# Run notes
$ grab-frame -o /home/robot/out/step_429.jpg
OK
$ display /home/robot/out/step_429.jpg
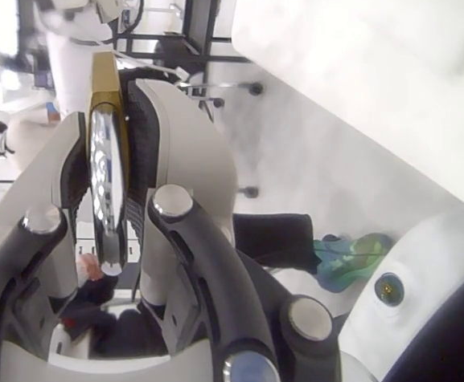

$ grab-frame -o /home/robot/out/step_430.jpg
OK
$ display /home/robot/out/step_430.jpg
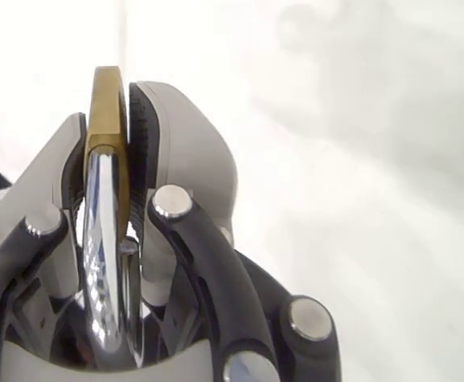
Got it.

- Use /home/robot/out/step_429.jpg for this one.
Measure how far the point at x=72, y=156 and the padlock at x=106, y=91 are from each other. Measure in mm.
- Roughly 20 millimetres
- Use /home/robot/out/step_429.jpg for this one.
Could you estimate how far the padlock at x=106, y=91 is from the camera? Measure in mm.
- Roughly 101 millimetres
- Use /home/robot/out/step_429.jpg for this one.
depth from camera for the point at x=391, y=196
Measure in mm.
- Roughly 1208 millimetres
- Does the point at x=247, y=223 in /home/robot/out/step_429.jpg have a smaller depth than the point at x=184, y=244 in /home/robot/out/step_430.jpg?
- No
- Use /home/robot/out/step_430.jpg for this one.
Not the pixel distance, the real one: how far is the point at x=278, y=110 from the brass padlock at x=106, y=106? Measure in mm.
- Roughly 95 millimetres
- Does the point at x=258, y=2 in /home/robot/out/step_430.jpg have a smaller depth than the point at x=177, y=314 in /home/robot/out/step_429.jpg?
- No
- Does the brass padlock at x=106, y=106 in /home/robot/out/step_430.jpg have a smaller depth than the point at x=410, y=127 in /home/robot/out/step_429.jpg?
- Yes
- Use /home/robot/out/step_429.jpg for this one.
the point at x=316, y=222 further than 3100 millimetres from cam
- No
